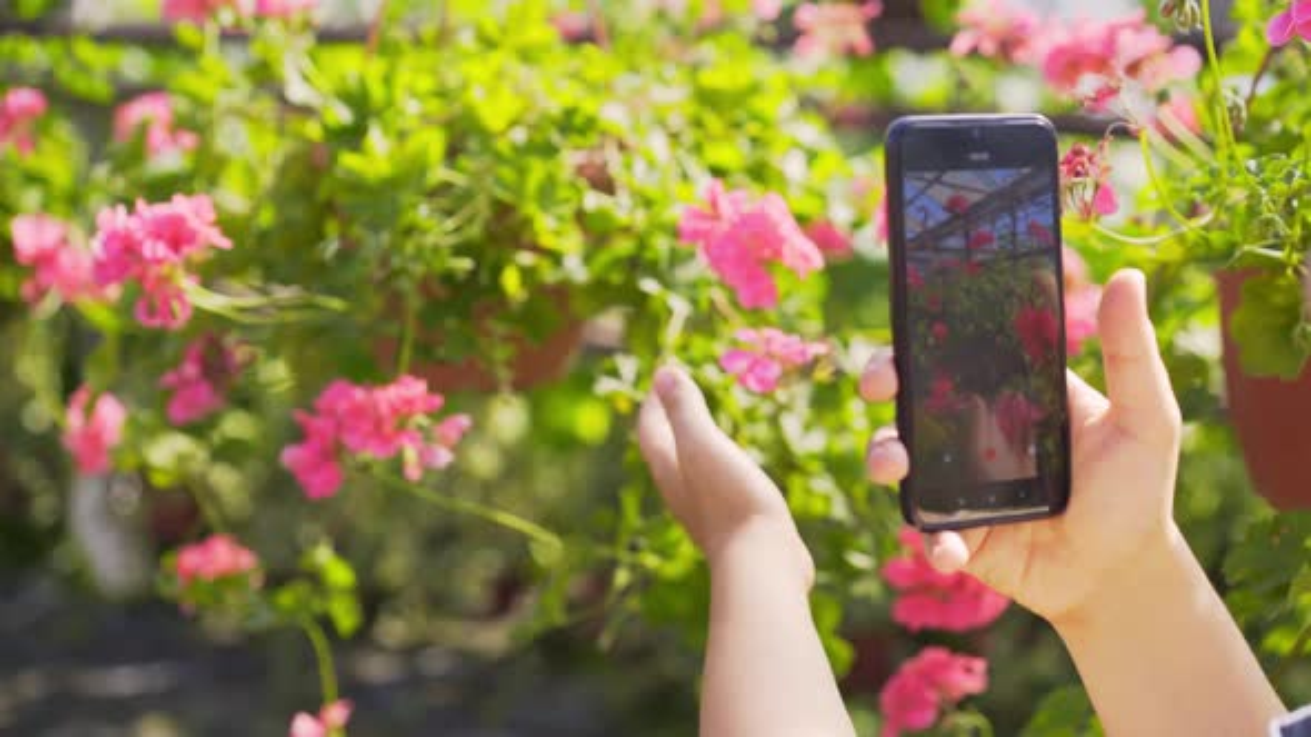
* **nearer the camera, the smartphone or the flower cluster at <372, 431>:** The smartphone
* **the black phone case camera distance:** 901 millimetres
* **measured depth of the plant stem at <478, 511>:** 1211 millimetres
